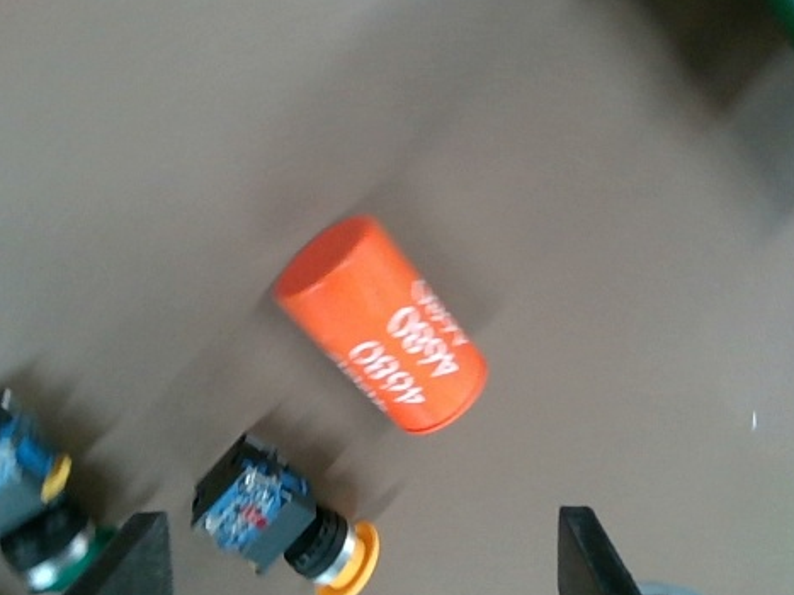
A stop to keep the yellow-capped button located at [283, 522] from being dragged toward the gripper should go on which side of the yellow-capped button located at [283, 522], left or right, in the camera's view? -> right
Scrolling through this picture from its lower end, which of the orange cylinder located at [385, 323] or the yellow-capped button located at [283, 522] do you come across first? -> the yellow-capped button
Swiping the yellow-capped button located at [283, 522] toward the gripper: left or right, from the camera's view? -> right
